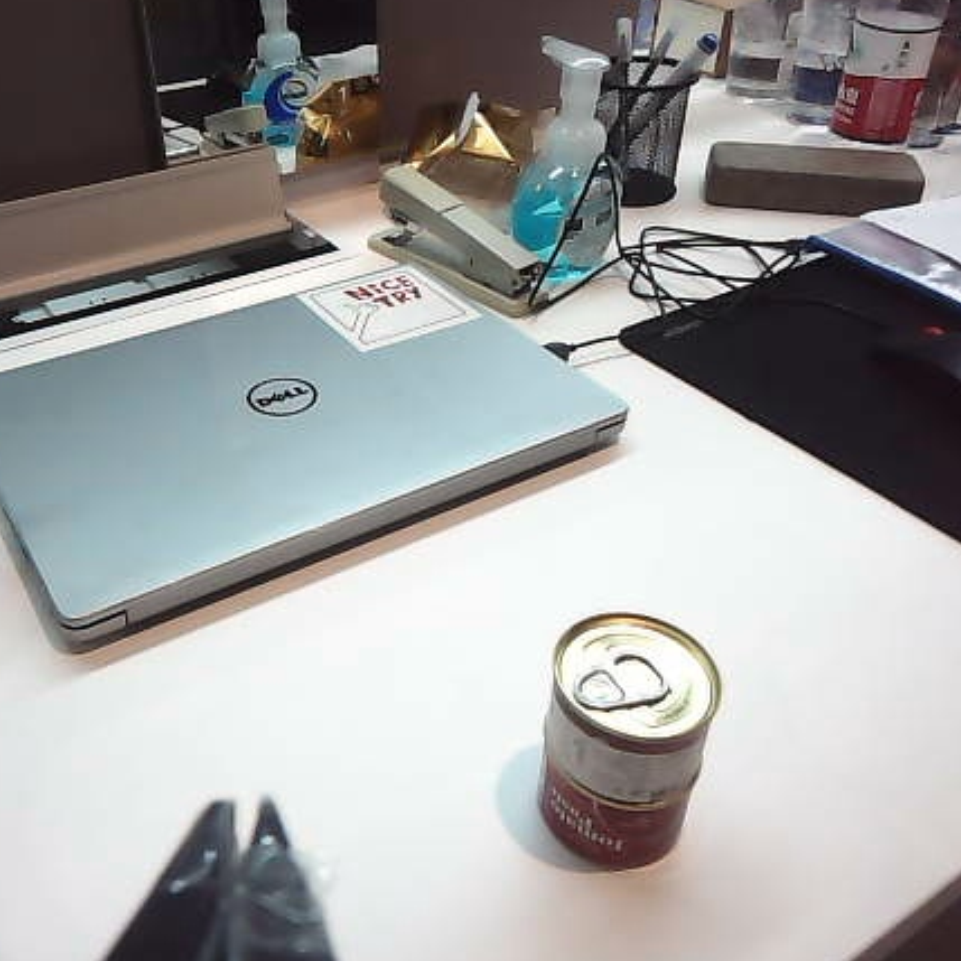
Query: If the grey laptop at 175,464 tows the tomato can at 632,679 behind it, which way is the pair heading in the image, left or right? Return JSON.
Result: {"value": "left"}
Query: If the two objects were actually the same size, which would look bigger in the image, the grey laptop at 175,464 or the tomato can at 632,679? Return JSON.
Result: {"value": "the tomato can"}
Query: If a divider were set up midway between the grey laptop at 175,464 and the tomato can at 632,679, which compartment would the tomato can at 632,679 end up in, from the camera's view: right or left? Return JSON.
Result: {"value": "right"}
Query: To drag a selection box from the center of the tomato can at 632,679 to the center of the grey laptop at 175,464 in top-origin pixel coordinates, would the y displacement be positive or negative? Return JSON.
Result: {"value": "negative"}
